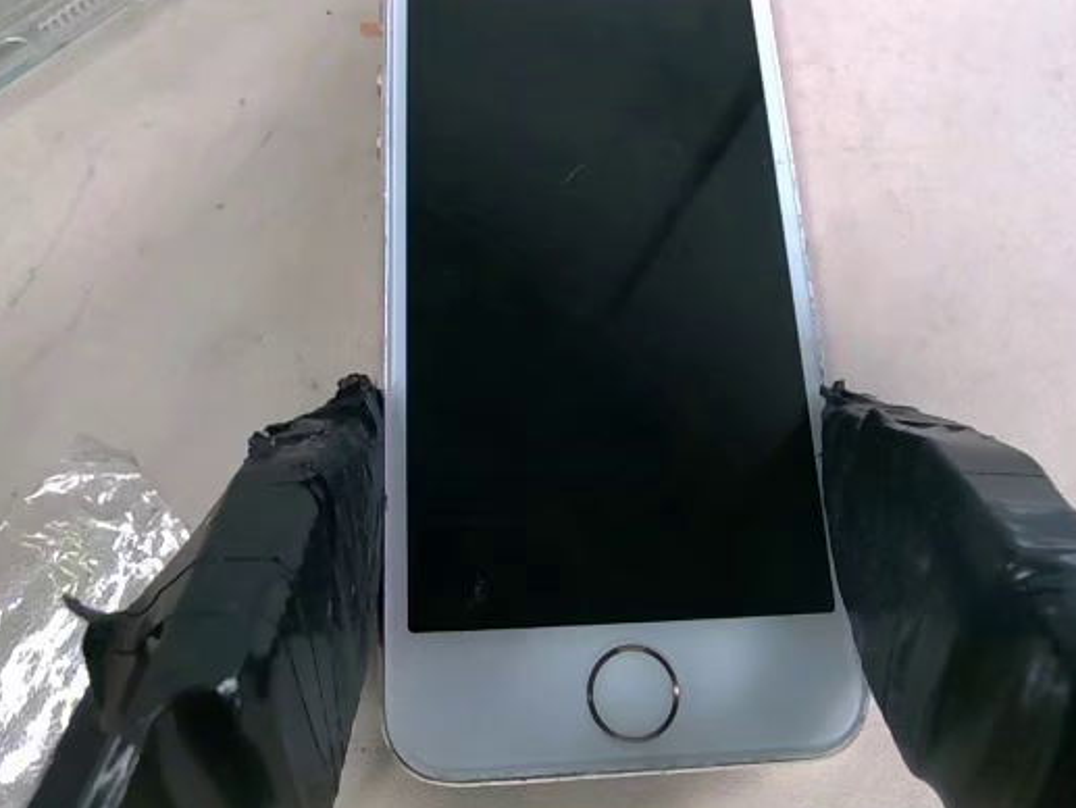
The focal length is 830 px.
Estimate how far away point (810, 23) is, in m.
0.130
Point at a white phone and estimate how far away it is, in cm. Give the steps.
Location: (600, 323)
Opposite edges: (386, 340), (816, 340)
Apparent span = 816 − 386 = 430 px
True span ≈ 5.3 cm
Distance = focal length × true span / apparent span = 830 × 5.3 / 430 = 10.2 cm
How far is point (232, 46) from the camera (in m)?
0.127
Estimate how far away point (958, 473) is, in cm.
6.9
